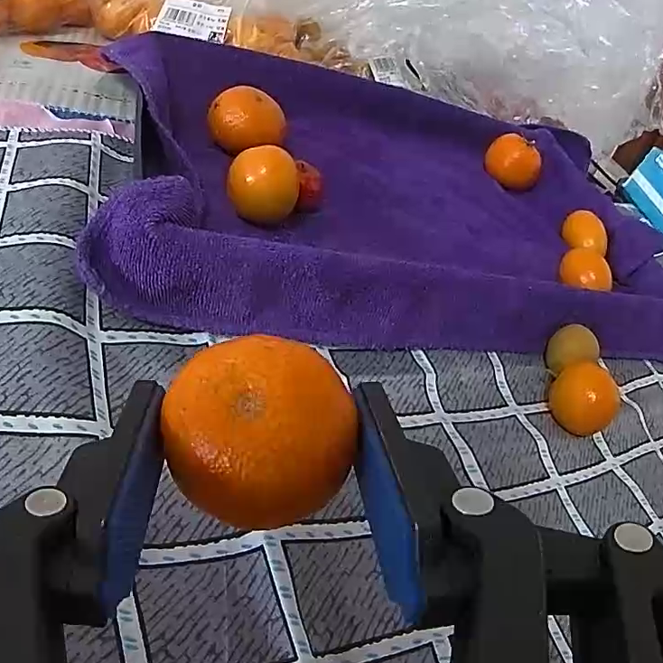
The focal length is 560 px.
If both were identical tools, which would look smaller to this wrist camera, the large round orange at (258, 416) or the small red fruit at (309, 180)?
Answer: the small red fruit
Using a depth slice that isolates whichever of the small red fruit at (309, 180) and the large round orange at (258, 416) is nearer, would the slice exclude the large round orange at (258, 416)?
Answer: no
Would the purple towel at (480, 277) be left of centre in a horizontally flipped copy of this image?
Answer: yes
